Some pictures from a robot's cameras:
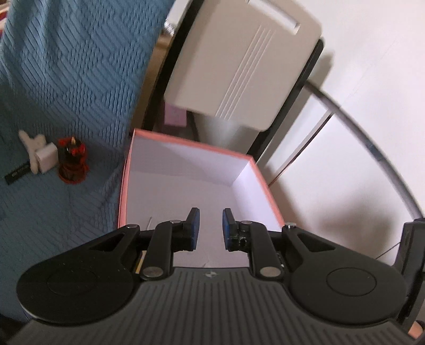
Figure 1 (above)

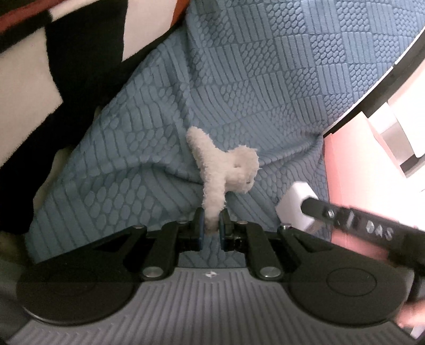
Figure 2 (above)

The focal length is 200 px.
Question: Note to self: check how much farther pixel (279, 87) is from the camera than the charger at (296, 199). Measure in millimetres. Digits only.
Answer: 137

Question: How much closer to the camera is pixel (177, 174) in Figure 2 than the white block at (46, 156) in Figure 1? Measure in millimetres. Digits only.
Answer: 116

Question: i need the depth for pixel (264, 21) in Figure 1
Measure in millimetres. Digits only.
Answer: 322

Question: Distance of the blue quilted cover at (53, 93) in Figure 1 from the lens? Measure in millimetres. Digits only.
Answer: 286

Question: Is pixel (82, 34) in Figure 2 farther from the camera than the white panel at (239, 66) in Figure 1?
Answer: Nope

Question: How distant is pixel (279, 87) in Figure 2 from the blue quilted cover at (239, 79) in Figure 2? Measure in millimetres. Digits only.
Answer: 79

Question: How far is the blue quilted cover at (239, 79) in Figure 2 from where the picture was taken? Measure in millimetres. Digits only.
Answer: 312

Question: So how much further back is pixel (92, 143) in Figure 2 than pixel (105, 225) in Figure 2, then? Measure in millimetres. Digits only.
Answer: 26

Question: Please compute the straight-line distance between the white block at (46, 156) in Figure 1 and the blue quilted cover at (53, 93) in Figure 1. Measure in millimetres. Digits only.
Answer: 135

